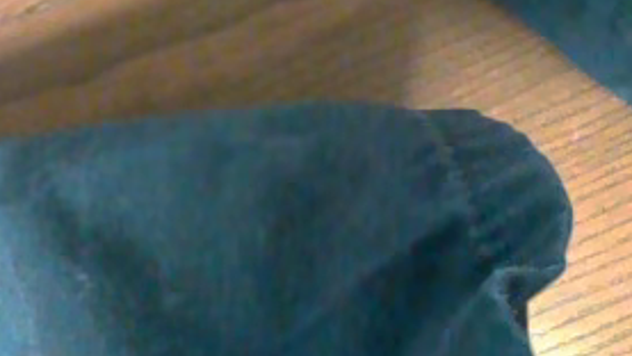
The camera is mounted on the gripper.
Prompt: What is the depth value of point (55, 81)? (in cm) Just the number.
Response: 25

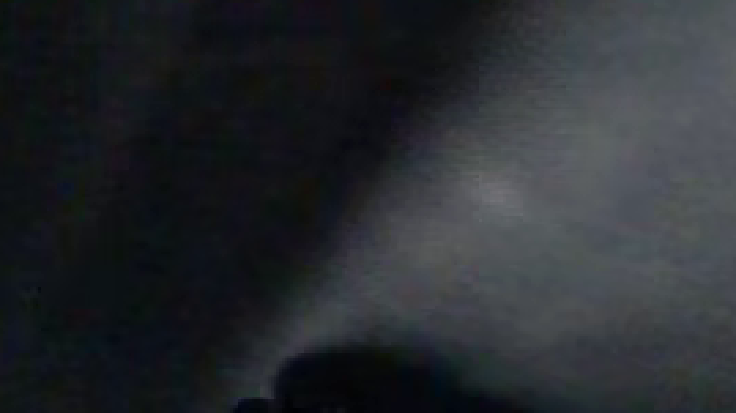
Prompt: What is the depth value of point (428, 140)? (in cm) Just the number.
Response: 10

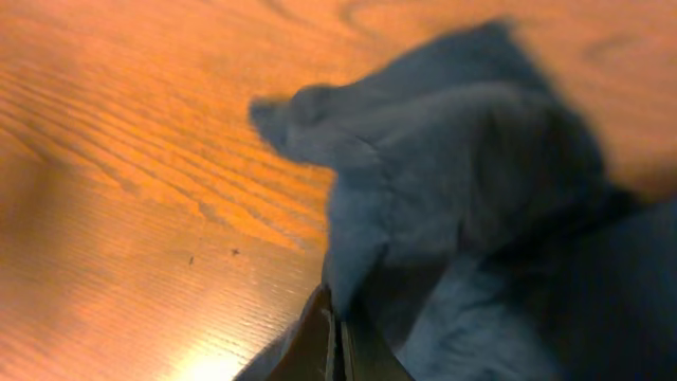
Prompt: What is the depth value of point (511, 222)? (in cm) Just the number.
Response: 26

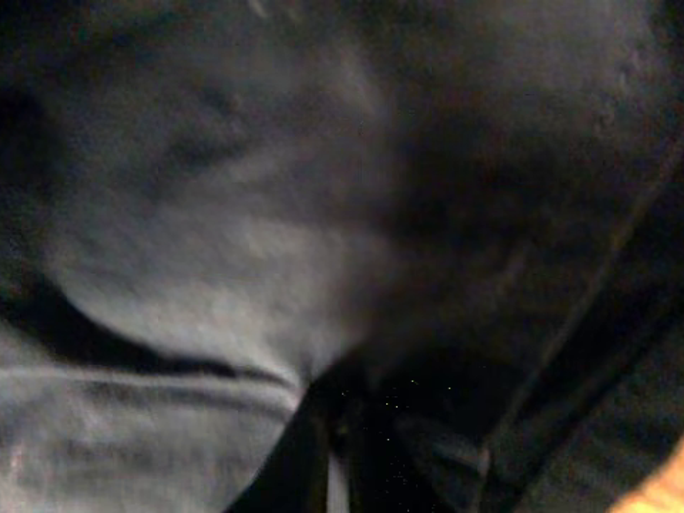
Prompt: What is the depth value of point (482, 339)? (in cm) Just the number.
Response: 9

